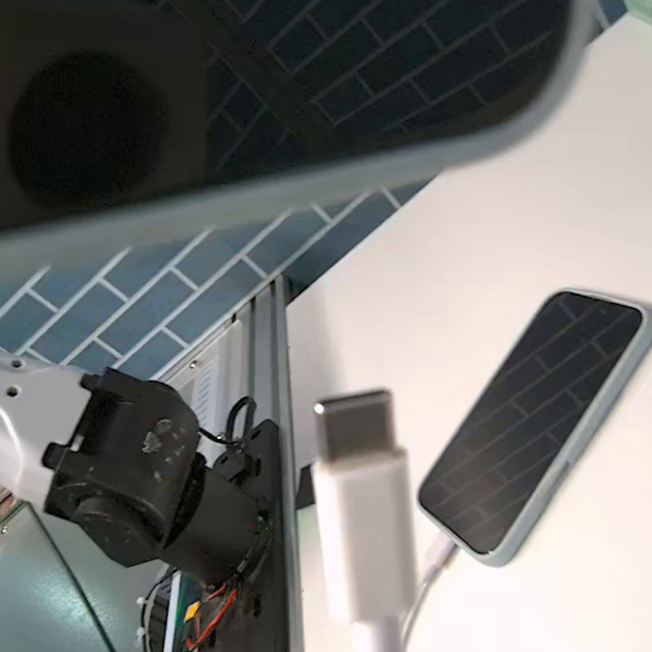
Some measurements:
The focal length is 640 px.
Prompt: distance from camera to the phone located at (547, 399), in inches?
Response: 13.3 in

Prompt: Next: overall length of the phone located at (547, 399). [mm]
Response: 148 mm

